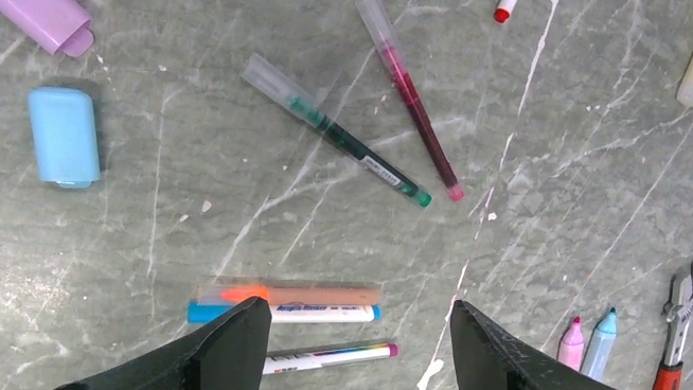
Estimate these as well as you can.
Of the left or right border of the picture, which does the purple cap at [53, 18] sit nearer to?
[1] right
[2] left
[2] left
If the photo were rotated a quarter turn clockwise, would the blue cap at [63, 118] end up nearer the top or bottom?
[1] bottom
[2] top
[2] top
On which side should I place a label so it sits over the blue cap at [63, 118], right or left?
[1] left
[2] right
[1] left
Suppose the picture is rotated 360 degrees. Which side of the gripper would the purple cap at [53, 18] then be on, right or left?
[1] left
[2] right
[1] left
